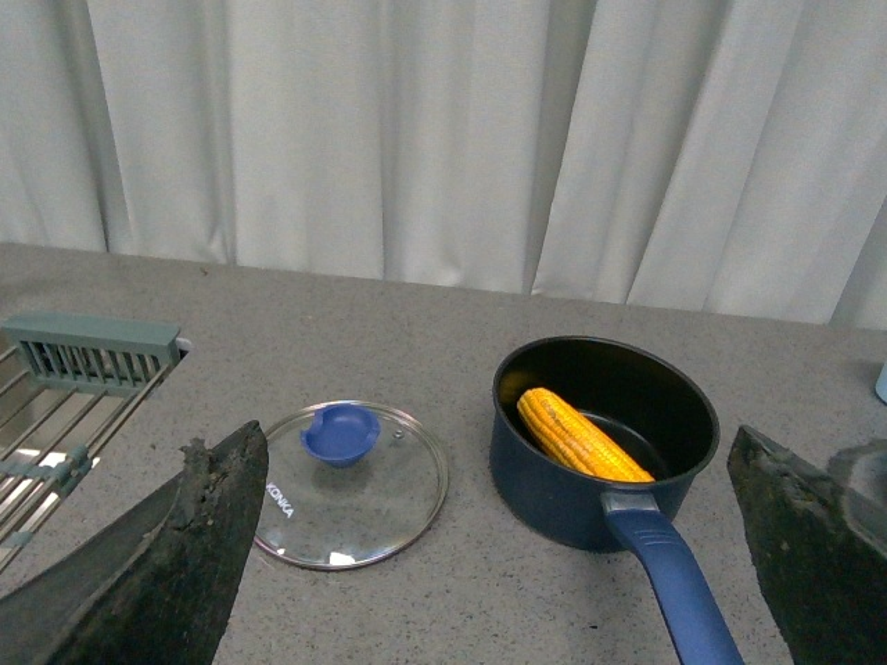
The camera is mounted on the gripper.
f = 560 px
### What advance is still needed to bring the fingertips level with the pot handle at pixel 697,629?
Approx. 75 millimetres

### Tell me the along-axis distance from the gripper's tips to the lid at pixel 330,516.
Approx. 216 millimetres

### Give me the in-plane correction for aiming the gripper at the lid at pixel 330,516.
95 millimetres left and 256 millimetres down

